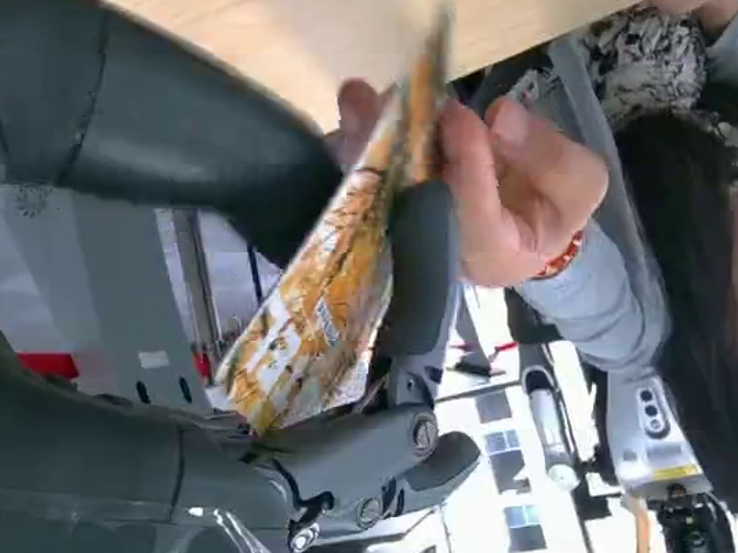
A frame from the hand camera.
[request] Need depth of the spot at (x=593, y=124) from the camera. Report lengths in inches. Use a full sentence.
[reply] Along the camera's viewing axis, the spot at (x=593, y=124) is 25.6 inches out.
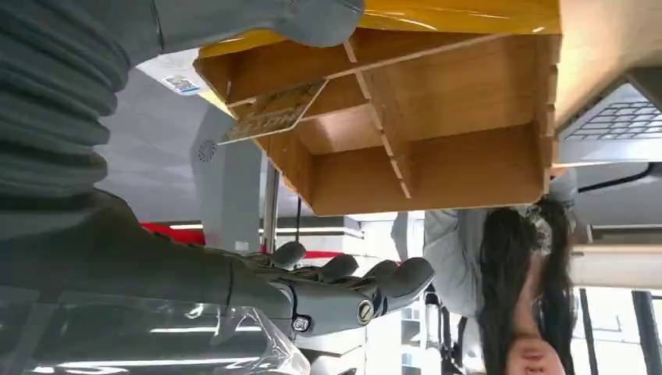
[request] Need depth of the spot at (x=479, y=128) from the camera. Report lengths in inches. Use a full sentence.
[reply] Along the camera's viewing axis, the spot at (x=479, y=128) is 10.5 inches out.
